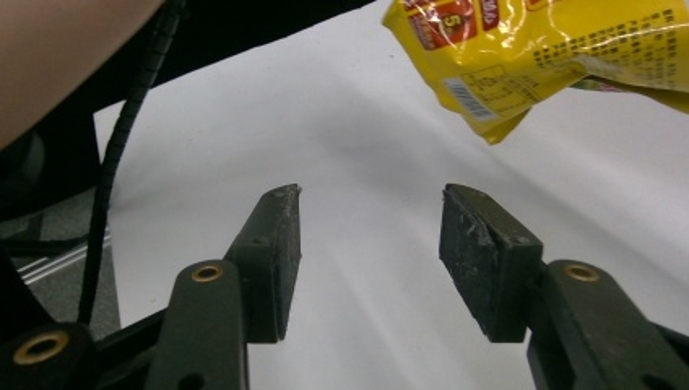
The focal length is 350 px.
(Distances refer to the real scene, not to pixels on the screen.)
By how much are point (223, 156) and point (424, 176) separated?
0.517 feet

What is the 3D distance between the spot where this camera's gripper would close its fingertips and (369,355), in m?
0.089

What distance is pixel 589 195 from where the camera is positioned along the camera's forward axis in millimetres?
206

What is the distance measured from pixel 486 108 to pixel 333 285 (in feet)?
0.392

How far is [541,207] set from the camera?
206 millimetres

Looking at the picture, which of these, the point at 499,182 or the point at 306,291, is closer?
the point at 306,291

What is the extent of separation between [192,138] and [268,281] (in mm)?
265

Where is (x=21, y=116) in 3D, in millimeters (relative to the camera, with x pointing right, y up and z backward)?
(-194, 47, -211)

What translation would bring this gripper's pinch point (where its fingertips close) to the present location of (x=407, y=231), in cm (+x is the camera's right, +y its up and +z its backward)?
(2.9, -1.5, -9.7)

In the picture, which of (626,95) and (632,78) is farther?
(626,95)

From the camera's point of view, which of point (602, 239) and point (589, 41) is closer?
point (589, 41)

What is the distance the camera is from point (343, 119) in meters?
0.288

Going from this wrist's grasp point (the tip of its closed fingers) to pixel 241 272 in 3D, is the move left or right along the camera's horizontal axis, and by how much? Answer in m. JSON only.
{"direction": "left", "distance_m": 0.030}

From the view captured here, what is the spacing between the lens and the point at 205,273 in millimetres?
70

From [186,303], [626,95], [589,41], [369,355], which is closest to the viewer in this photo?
[186,303]

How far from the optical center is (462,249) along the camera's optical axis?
91mm

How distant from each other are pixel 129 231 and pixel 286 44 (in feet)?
0.828

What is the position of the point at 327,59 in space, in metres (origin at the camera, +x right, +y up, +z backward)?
(-0.016, 0.136, -0.354)

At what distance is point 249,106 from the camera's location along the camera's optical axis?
1.051ft

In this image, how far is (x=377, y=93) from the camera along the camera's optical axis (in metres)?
0.304

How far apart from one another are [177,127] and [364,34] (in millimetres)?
212

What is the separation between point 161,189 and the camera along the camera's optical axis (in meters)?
0.268

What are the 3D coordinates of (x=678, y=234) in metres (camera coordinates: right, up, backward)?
(0.174, -0.021, -0.182)

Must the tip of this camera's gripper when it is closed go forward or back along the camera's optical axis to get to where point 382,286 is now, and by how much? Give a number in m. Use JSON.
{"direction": "forward", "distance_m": 0.077}

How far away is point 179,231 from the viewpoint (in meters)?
0.239

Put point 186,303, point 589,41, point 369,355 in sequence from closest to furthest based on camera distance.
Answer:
1. point 186,303
2. point 589,41
3. point 369,355

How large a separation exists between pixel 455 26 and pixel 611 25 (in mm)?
56
